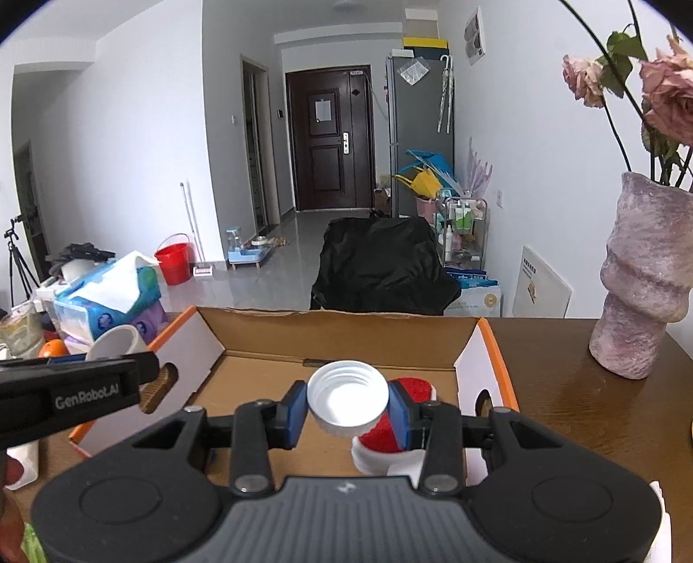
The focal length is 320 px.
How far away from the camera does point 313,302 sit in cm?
113.2

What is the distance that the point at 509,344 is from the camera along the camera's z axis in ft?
1.25

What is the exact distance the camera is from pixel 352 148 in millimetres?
4066

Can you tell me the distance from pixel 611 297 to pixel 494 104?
1.58m

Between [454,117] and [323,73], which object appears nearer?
[454,117]

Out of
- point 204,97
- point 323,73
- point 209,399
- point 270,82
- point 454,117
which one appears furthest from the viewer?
point 323,73

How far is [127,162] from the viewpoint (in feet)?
7.23

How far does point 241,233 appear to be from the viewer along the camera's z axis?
117.49 inches

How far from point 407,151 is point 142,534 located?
2542 millimetres

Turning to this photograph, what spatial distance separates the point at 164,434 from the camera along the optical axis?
7.3cm

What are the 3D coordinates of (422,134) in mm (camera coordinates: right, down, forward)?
(640, -1530, 2415)

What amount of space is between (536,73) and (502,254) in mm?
924

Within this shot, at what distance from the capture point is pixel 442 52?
2024mm

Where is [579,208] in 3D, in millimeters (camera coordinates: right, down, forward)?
(711, -322, 767)

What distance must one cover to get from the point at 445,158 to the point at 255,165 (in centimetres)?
206.4

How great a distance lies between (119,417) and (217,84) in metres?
2.96

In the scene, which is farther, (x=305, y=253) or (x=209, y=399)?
(x=305, y=253)

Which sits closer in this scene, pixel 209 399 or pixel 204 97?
pixel 209 399

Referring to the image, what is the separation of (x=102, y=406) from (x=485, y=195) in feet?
6.56

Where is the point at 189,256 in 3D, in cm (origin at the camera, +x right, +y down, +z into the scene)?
(-144.3, -51.8, 265.1)

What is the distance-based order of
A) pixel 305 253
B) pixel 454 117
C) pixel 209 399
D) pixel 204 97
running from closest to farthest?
pixel 209 399
pixel 204 97
pixel 454 117
pixel 305 253

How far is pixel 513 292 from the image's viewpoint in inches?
53.62

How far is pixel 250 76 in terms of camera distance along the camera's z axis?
9.336 feet
